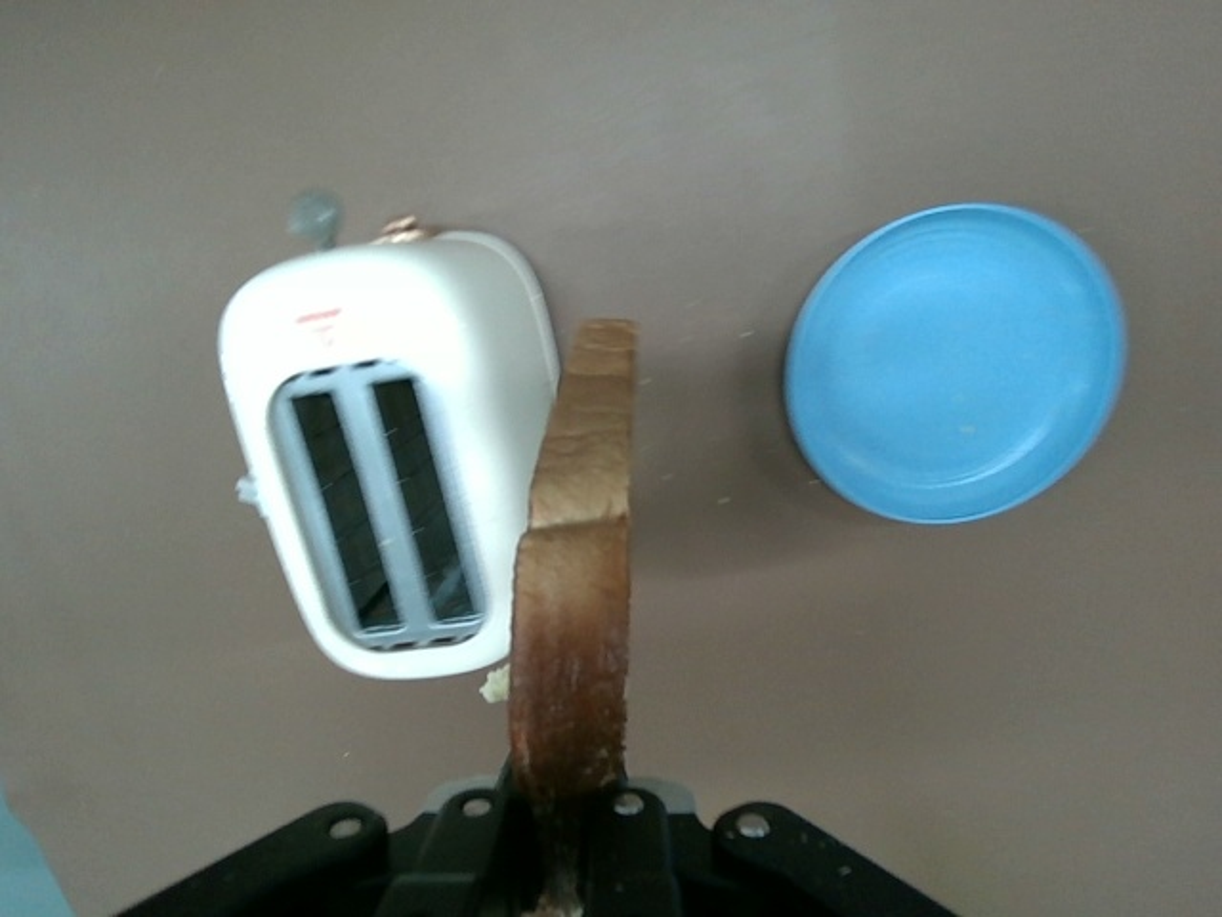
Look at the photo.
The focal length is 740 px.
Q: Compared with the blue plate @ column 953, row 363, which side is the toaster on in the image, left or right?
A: left
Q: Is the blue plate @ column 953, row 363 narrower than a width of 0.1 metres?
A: Nope.
